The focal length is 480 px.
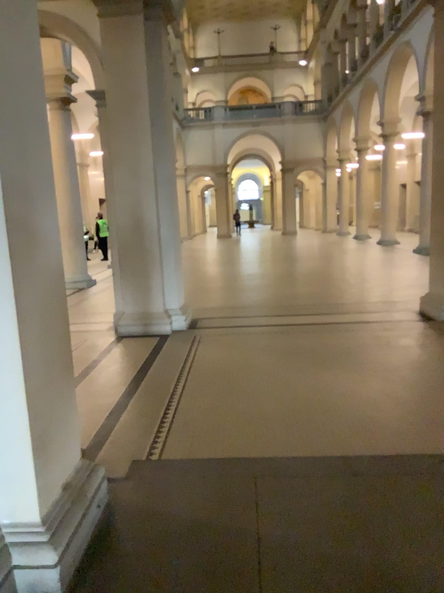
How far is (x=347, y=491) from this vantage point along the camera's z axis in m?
2.64

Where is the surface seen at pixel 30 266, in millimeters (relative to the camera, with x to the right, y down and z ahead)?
(-800, -99, 2025)

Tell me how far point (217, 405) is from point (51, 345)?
190 cm

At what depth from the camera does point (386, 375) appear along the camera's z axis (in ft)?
14.3

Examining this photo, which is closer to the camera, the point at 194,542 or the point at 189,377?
the point at 194,542

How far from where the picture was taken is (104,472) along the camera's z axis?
2.89 meters

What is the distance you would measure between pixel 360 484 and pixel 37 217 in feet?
7.19

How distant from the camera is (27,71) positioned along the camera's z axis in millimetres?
1989

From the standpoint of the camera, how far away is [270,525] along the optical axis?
2.38m

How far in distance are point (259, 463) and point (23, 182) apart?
2.08 m

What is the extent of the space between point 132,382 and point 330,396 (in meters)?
1.79

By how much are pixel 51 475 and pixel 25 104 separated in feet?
5.21

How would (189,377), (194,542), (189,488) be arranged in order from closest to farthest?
(194,542)
(189,488)
(189,377)

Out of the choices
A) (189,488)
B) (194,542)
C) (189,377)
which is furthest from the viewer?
(189,377)

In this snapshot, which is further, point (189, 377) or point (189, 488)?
point (189, 377)

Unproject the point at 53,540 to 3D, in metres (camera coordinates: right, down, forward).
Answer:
(-0.72, 1.08, 2.09)

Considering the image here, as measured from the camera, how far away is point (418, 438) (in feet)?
10.5

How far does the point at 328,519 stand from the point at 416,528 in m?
0.41

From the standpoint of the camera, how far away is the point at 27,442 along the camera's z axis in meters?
2.01

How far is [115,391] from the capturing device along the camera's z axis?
167 inches

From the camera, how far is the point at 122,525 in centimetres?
244

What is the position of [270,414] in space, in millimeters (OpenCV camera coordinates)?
(374, 940, 3648)
